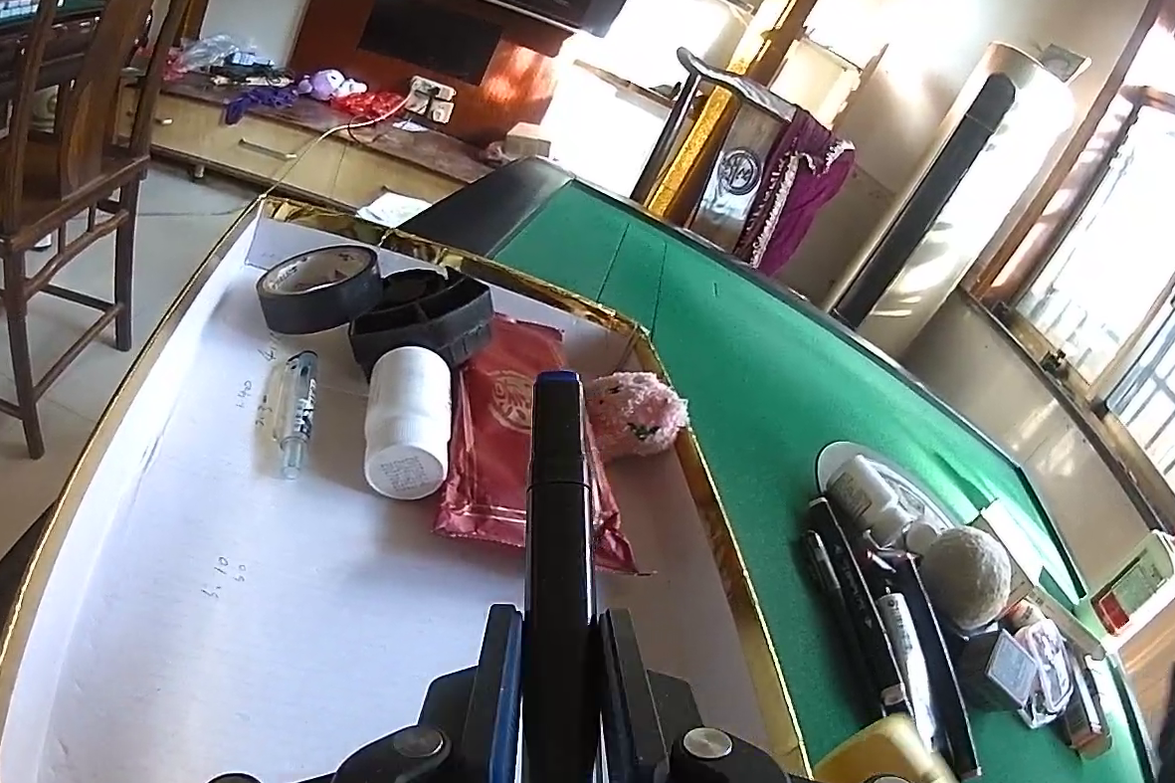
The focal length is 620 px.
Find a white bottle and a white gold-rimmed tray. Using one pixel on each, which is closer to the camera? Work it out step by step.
White bottle: at (407, 421), depth ≈ 21.6 cm
White gold-rimmed tray: at (216, 590), depth ≈ 16.9 cm
Comparison: 16.9 < 21.6
Closer: white gold-rimmed tray
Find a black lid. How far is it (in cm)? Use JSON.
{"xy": [420, 318], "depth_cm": 24.8}
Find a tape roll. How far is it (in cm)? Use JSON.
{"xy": [317, 287], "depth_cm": 25.0}
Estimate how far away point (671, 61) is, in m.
1.79
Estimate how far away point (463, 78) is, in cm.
189.3
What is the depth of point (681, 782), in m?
0.08
